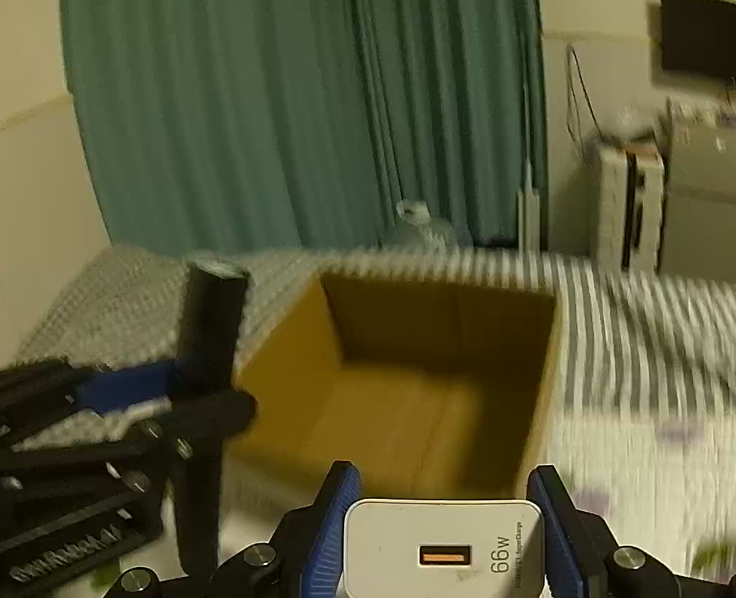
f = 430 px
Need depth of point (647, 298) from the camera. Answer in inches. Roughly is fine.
18 inches
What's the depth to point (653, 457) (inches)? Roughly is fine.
11 inches
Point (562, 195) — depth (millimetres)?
2001 millimetres
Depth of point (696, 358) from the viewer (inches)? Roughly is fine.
13 inches
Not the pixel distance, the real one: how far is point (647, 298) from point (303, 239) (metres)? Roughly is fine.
1.53 metres
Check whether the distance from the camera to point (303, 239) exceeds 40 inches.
Yes
